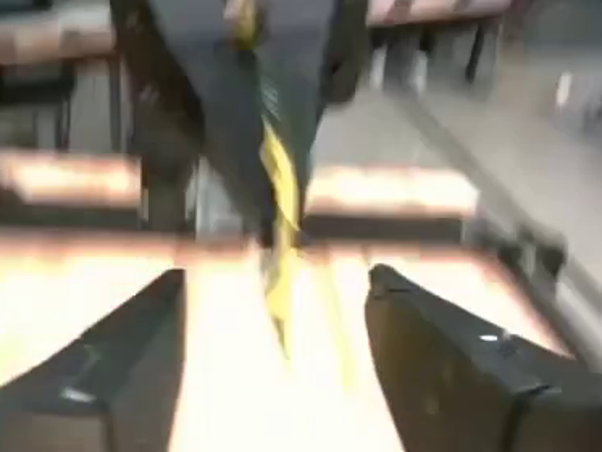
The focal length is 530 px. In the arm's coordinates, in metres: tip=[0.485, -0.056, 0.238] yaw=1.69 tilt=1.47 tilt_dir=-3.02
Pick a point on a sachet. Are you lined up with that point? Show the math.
Sachet: at (281, 192)
Spot straight below the gripper: (287, 296)
Error right in the image: about -0.002 m
Error up in the image: about 0.010 m
Image right, in the arm's axes = (cos(yaw), sin(yaw)) = (cos(1.69), sin(1.69)) = (-0.119, 0.993)
Image up, in the arm's axes = (-sin(yaw), cos(yaw)) = (-0.993, -0.119)
Move = error right * image right + error up * image up = -0.002 * (-0.119, 0.993) + 0.010 * (-0.993, -0.119) = (-0.010, -0.003) m
New position = tip + move = (0.485, -0.056) + (-0.010, -0.003) = (0.475, -0.059) m
Distance to move = sqrt((-0.010)^2 + (-0.003)^2) = 0.010 m
Lined up (within 0.02 m)? 0.010 < 0.02, so yes
